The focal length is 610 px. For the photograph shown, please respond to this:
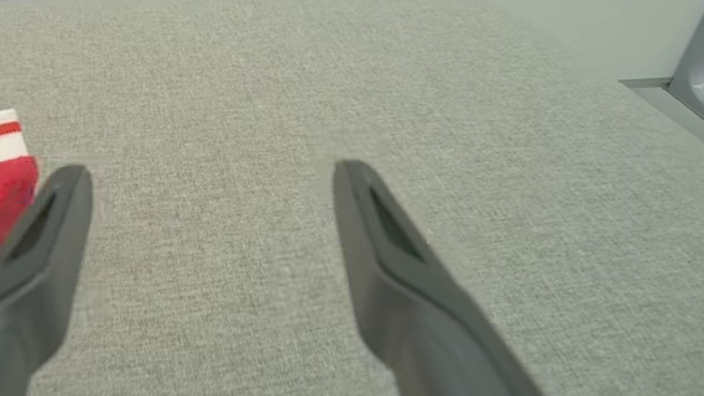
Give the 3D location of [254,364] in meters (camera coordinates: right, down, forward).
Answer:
(-0.033, 0.056, 0.209)

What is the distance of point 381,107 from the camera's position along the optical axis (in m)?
0.336

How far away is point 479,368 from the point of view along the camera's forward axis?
75 mm

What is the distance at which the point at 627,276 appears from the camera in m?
0.278

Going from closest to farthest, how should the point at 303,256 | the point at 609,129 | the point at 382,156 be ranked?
the point at 303,256
the point at 382,156
the point at 609,129

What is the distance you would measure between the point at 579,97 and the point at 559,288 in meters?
0.163

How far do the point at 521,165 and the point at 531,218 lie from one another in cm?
3.8

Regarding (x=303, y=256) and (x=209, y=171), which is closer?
(x=303, y=256)

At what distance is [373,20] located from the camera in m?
0.430

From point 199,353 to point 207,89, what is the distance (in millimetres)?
161

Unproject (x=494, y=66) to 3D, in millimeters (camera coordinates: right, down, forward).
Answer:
(84, -81, 400)

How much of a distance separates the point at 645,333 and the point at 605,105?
169 millimetres

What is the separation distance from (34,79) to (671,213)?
12.46 inches

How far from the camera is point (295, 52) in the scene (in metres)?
0.369

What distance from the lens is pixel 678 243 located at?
301mm

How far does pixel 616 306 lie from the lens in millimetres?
265

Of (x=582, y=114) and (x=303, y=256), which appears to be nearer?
(x=303, y=256)

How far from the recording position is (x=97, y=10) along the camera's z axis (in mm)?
390

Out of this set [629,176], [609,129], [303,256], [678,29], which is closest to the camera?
[303,256]

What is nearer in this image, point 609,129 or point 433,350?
point 433,350

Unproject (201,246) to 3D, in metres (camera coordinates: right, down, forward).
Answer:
(-0.059, 0.020, 0.237)

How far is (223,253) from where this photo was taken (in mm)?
238
